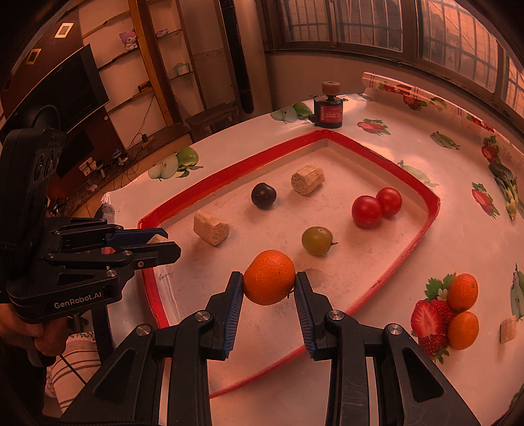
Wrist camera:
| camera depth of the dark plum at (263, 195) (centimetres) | 21.2 |
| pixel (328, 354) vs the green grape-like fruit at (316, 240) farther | green grape-like fruit at (316, 240) |
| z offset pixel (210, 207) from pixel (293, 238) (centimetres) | 4.5 |
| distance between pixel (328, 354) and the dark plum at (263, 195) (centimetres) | 17.1 |
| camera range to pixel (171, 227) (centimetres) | 22.9 |
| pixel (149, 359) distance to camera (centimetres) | 5.3 |
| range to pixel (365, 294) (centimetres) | 15.0 |
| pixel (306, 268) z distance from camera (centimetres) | 17.5 |
